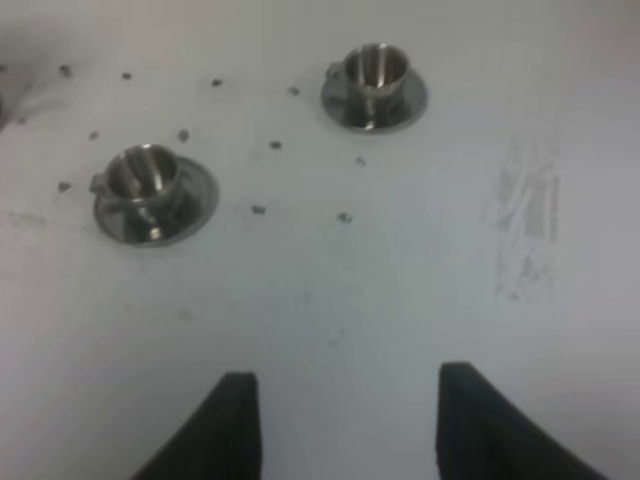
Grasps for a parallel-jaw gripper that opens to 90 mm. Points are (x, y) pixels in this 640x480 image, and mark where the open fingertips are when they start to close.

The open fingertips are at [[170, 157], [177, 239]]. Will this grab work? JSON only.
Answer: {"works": true}

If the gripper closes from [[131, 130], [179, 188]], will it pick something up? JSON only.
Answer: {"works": false, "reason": "finger_hits_object"}

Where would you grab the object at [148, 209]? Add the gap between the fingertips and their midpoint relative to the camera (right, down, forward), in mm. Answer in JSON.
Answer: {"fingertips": [[106, 230], [202, 183]], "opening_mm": 83, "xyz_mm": [-130, -30, 482]}

